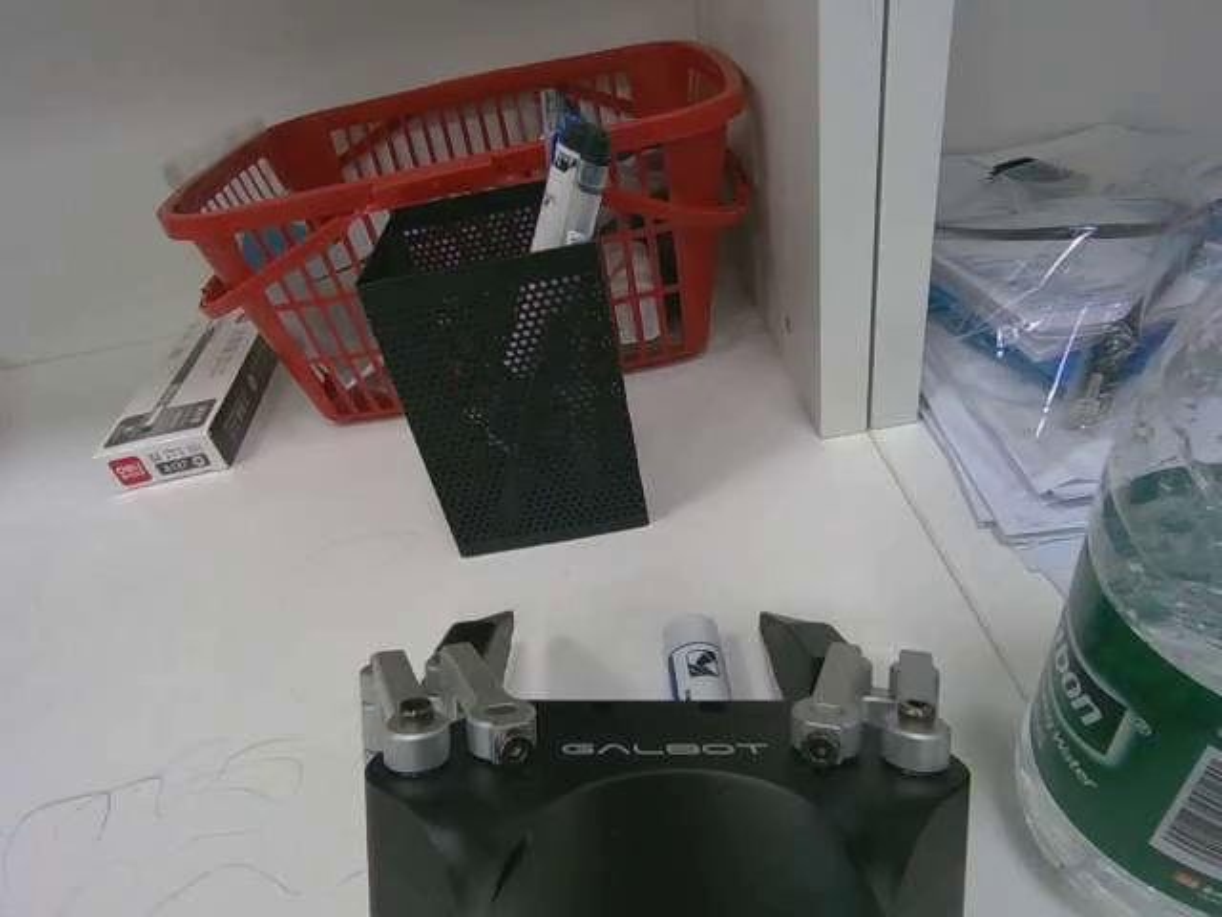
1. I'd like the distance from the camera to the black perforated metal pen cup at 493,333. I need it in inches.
8.9 in
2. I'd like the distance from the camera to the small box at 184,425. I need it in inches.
14.0 in
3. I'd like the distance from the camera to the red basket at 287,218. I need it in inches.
11.2 in
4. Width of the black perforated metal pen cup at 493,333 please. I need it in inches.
2.8 in
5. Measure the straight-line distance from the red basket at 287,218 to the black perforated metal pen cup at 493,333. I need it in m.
0.119 m
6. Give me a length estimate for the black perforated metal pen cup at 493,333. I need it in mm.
128 mm
